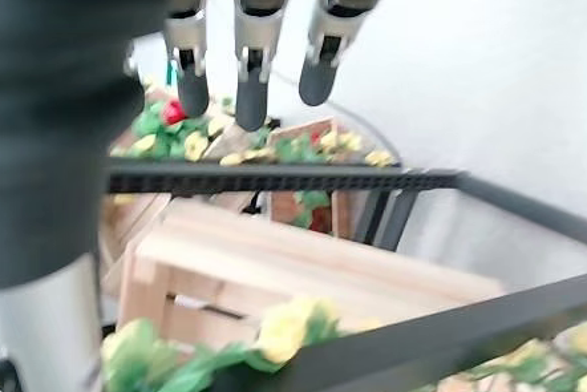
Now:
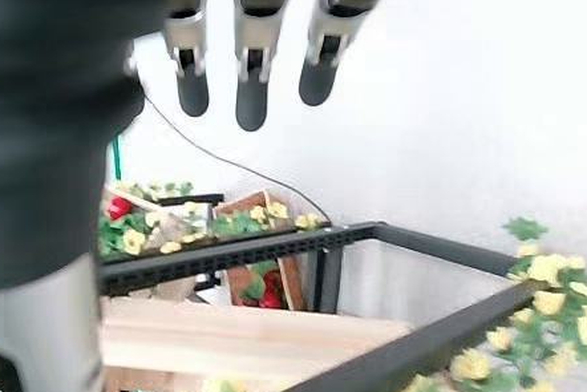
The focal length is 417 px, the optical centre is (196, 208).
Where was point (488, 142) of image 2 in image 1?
out of view
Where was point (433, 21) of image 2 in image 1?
out of view
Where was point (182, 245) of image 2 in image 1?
[243, 159]
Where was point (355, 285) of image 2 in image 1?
[414, 234]
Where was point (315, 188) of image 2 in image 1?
[394, 123]
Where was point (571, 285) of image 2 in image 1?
out of view
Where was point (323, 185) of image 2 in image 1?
[404, 121]
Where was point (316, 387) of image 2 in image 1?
[425, 330]
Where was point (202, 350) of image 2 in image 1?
[273, 268]
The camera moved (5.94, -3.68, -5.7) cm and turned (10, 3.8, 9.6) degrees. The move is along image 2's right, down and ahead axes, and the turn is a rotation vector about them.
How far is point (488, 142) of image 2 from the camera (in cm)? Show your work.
Same point in image 1: out of view, so can't triangulate
Depth by eye ~ 74.1 cm
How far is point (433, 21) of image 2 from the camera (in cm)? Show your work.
Same point in image 1: out of view, so can't triangulate
Depth by eye ~ 80.3 cm
